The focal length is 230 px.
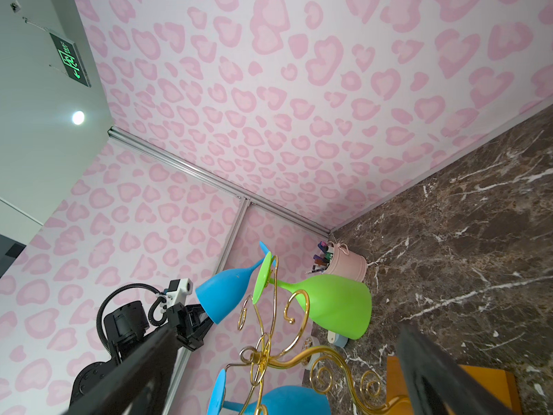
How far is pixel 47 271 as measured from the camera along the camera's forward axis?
71.4 cm

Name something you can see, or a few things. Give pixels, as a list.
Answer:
- held glass (225, 295)

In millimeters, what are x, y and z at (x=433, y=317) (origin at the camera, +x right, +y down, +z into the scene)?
(302, 196, 432)

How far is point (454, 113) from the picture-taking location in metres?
0.481

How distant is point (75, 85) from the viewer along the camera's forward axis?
6.229 feet

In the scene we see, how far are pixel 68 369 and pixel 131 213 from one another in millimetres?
440

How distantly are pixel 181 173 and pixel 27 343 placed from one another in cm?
62.9

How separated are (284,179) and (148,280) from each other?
1.843ft

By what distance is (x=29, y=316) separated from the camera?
668 millimetres

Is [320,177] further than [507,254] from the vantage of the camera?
Yes

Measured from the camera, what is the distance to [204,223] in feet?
2.985

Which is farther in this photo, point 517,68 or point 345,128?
point 345,128

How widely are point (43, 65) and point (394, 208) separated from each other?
7.691ft

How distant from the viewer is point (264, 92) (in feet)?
1.956

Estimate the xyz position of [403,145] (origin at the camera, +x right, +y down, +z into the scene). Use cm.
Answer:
(32.5, -14.7, 58.2)

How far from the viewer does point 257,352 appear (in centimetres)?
29.3

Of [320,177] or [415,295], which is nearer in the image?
[415,295]

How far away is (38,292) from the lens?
2.271ft
